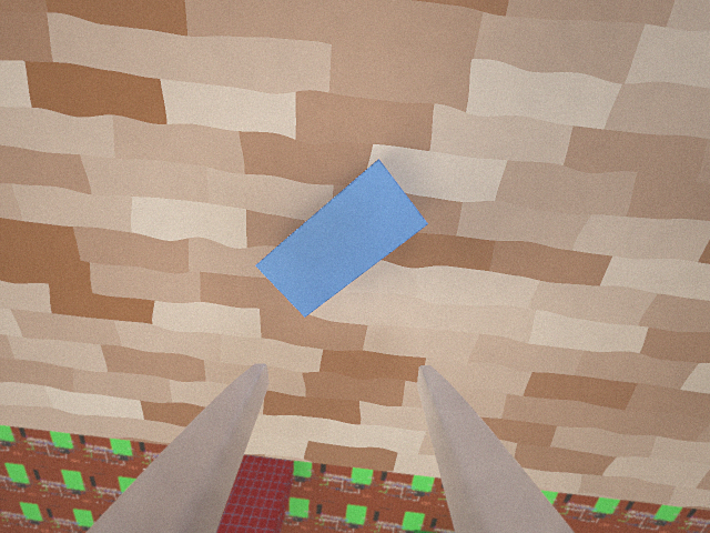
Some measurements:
Of point [691, 468] and point [195, 31], which sits deeper in the scene? point [691, 468]
Find the distance between point [569, 110] and the camera. about 15.2 centimeters
Depth to the block at [343, 240], please. about 14.3 centimeters
quick q: point [625, 319] farther from cam than point [492, 89]? Write 1 for yes and 0 for no. 1
For this image, determine the depth of point [20, 50]. about 15.5 centimeters
